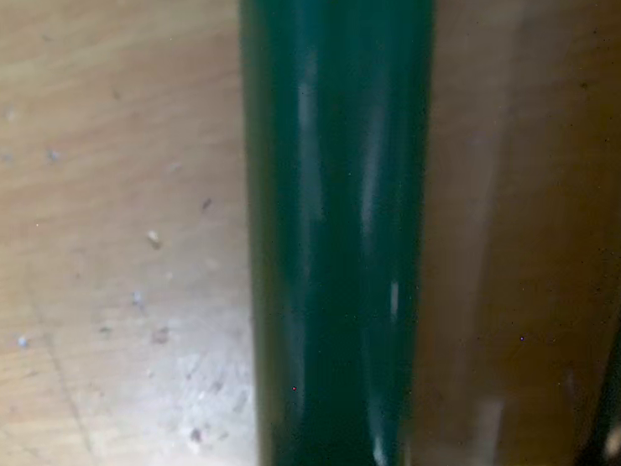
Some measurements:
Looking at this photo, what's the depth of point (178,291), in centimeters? 9.3 centimeters
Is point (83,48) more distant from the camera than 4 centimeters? yes
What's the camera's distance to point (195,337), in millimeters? 96 millimeters
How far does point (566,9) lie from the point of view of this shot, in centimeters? 7.1 centimeters
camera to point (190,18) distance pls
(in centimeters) 7.7 centimeters
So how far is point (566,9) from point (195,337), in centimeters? 7.2 centimeters
